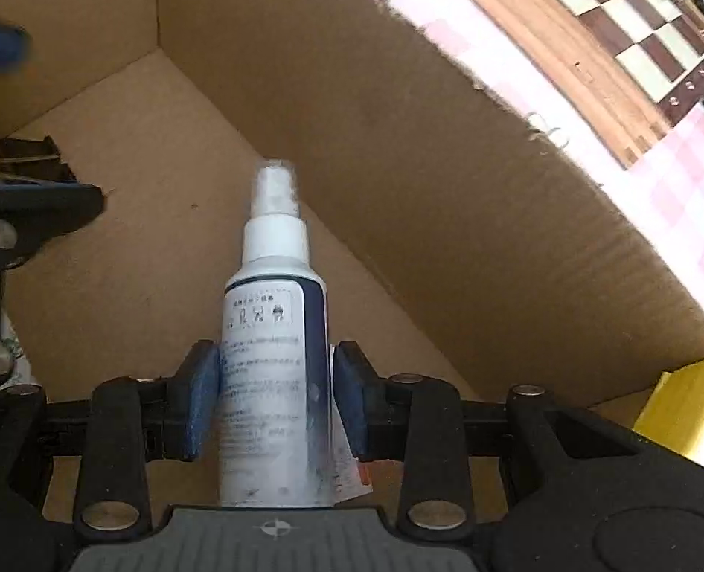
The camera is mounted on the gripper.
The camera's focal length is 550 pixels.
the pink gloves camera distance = not visible
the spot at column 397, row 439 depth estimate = 10 centimeters
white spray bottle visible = true
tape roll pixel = not in the image
